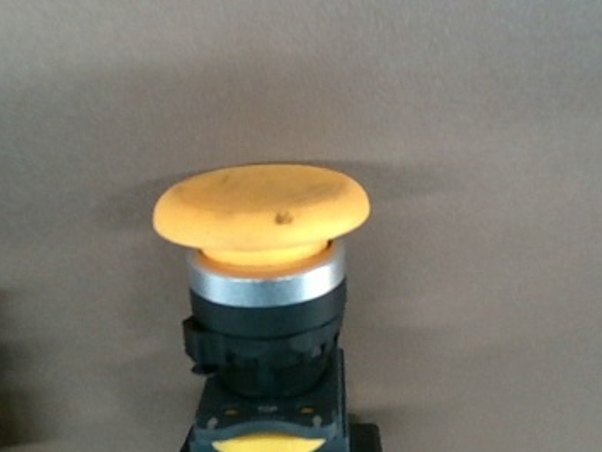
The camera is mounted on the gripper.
point x=546, y=393 range from camera (centimeters) = 16
point x=553, y=405 depth (centimeters) = 16
estimated 3D distance, point x=300, y=29 to point x=516, y=209 (centimeters) = 6
real distance point x=366, y=442 to point x=546, y=393 (centimeters) = 5
point x=107, y=97 distance to camera (centimeters) = 13
